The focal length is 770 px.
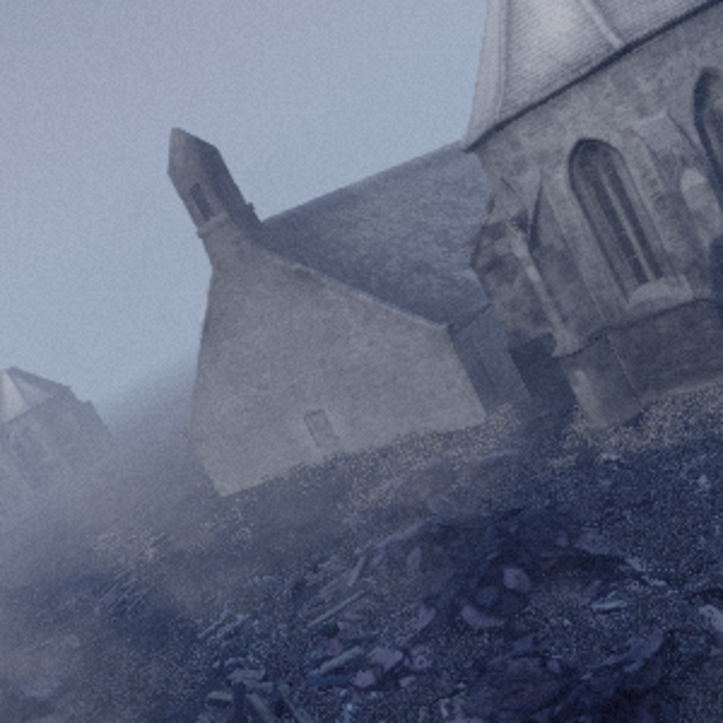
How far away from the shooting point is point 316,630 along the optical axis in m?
15.4

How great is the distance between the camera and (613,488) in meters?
15.1

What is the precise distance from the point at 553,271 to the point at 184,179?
49.4 feet

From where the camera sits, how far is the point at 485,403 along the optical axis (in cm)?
2446

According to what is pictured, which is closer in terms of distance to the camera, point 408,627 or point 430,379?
point 408,627

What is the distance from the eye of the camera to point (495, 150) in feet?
60.9

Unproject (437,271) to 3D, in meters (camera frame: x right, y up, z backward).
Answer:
(2.67, 3.19, -28.30)

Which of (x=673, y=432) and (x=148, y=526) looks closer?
(x=673, y=432)

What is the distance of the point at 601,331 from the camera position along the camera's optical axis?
17973 millimetres

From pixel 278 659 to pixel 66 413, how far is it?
65.8 m

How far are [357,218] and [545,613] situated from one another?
21.9 m

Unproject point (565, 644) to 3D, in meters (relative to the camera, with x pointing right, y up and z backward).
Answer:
(2.93, -4.14, -11.17)

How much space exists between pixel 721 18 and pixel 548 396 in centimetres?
947

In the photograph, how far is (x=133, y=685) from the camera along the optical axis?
57.4 feet

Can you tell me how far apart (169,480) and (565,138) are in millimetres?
32064

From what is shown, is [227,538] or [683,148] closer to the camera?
[683,148]

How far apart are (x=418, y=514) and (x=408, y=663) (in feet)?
19.5

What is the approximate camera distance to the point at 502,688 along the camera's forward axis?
10560mm

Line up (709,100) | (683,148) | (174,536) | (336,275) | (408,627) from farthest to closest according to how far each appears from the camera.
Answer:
(174,536) → (336,275) → (709,100) → (683,148) → (408,627)

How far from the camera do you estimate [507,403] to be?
919 inches

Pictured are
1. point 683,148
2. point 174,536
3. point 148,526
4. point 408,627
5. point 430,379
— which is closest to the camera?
point 408,627

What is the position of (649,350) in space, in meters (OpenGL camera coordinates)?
(6.44, 0.19, -17.84)

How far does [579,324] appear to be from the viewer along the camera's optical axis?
17.9 m
